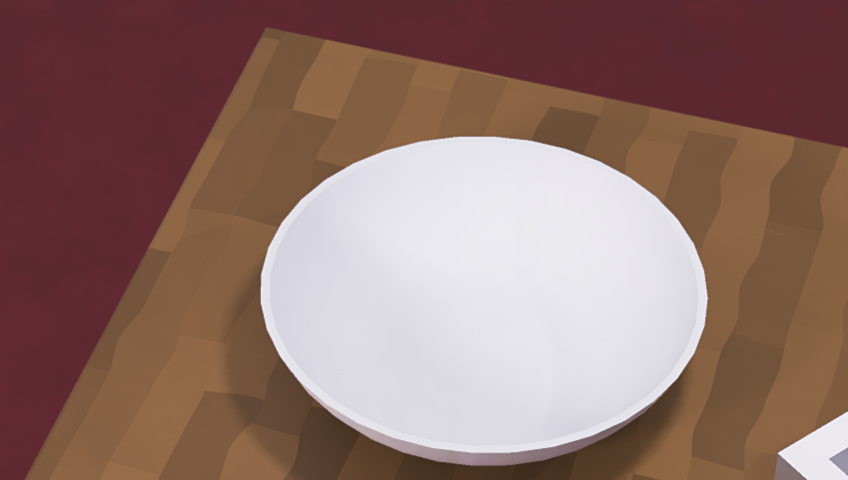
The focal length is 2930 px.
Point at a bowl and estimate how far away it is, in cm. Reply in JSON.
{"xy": [483, 299], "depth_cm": 105.8}
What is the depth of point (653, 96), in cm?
233.6
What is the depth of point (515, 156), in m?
1.068
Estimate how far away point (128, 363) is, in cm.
103.9
